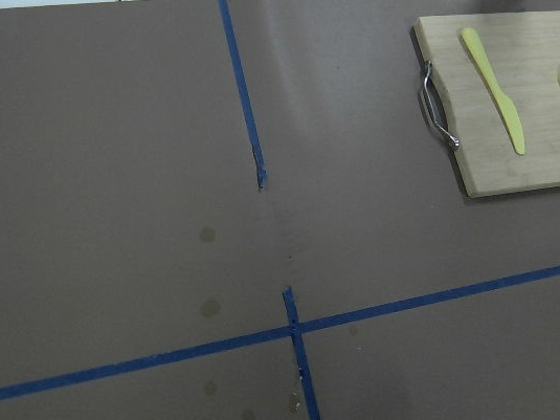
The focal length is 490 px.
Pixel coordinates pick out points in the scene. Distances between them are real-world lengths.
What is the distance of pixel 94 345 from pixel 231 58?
337mm

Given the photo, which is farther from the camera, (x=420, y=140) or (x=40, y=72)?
(x=420, y=140)

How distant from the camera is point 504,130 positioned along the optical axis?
0.571 m

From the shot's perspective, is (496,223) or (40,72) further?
(496,223)

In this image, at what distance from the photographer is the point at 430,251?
526mm

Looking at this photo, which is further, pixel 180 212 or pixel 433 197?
pixel 433 197

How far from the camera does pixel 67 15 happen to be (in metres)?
0.532

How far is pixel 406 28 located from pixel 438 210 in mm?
241

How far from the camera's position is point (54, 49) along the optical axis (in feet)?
1.695

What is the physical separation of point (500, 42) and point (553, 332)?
1.161 ft

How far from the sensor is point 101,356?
43.6 cm

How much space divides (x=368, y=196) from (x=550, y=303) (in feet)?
0.744

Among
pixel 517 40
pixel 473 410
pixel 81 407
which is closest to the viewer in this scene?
pixel 81 407

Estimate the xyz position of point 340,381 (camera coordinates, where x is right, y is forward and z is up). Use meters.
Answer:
(0.058, 0.468, -0.163)

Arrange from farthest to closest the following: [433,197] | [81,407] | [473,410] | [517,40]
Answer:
1. [517,40]
2. [433,197]
3. [473,410]
4. [81,407]

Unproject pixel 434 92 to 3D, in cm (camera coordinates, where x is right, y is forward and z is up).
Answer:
(18.7, 58.6, 14.2)

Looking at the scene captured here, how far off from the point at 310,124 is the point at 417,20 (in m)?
0.205

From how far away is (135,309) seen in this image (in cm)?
45.3

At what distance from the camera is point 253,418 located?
17.48 inches

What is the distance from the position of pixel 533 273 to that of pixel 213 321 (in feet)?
1.156

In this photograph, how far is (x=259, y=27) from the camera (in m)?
0.571

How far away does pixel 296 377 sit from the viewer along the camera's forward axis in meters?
0.462

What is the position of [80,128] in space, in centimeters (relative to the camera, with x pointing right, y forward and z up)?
(-20.6, 49.6, 8.4)
